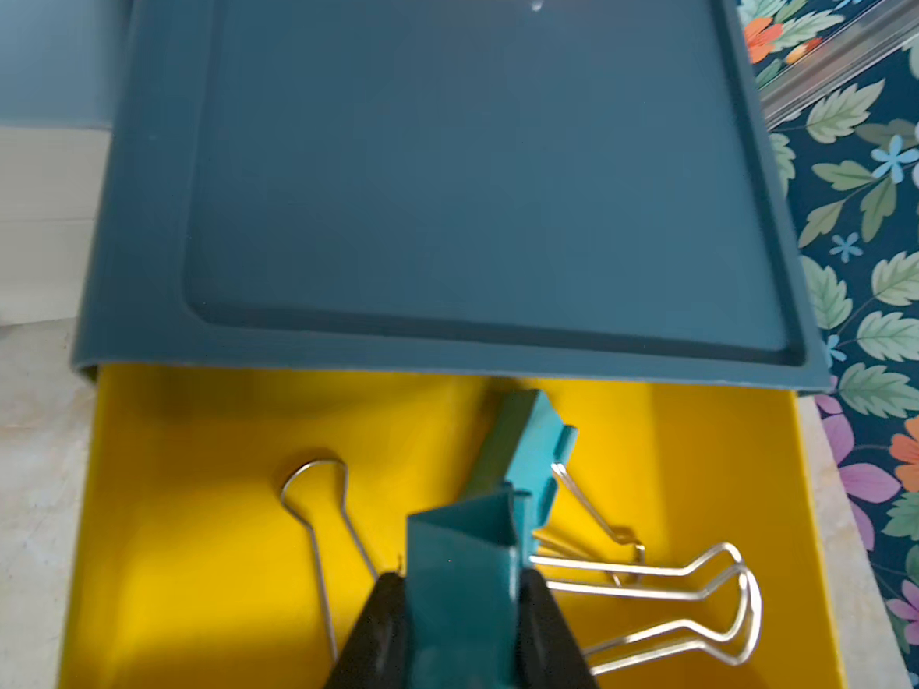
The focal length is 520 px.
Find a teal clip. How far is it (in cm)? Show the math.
Position in the image: (468, 687)
Edge pixels: (410, 622), (516, 625)
Size in the image = √((516 - 410)² + (625 - 622)²) = 106 px
Physical size ≈ 1.6 cm
Depth = focal length × physical size / size in the image = 520 × 1.6 / 106 = 7.8 cm
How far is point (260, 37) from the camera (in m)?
0.11
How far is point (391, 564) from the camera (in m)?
0.15
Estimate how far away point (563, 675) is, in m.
0.07
